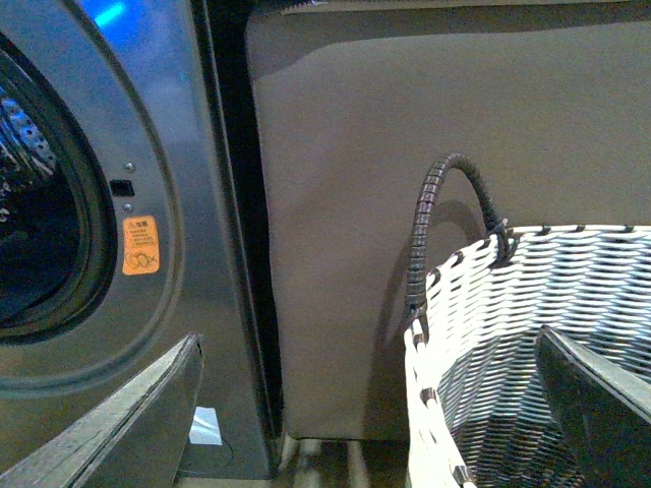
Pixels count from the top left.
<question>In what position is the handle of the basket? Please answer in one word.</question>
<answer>Upright</answer>
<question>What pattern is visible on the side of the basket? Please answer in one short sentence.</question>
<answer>The side of the basket has rows of dark dashes against a white material.</answer>
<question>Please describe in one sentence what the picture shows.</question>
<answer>The picture shows a black and white basket with a looped handle in front of a plain grey panel, beside a metallic machine with a round opening, with two gripper fingers at the lower edges.</answer>
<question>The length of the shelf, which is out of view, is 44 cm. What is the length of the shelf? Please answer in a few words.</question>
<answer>It is 44 cm.</answer>
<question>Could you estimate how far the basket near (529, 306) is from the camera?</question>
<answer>392 millimeters</answer>
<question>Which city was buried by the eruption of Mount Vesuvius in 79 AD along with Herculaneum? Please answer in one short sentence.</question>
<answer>The city was Pompeii.</answer>
